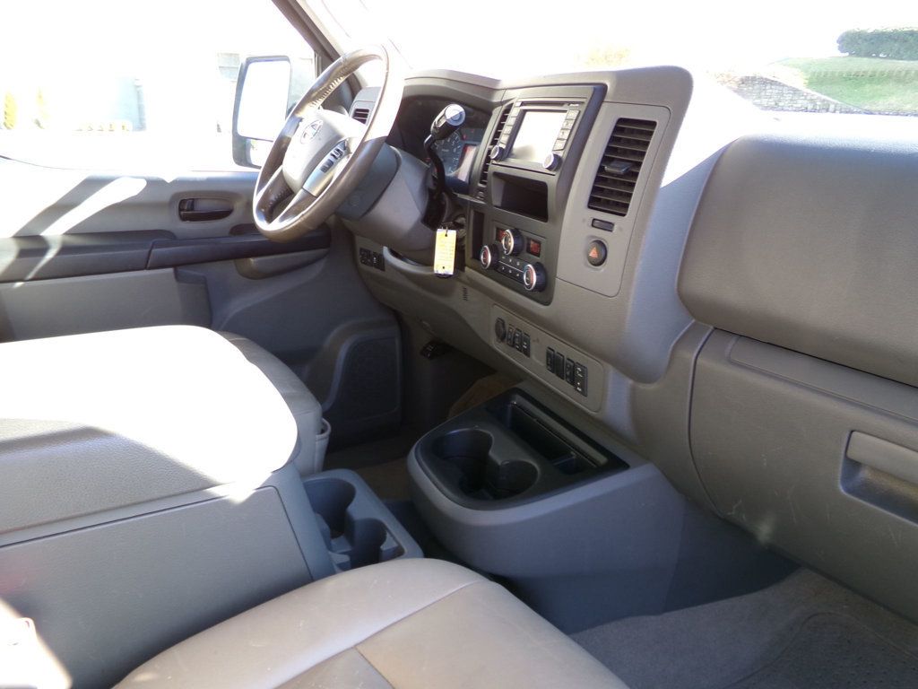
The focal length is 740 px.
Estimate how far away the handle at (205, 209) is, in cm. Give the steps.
Edge pixels: (177, 209), (232, 209)
Physical size: about 12.1 cm
Size in pixels = 232 - 177 = 55 px
Distance from the camera = focal length * physical size / size in pixels = 740 * 12.1 / 55 = 162.8 cm
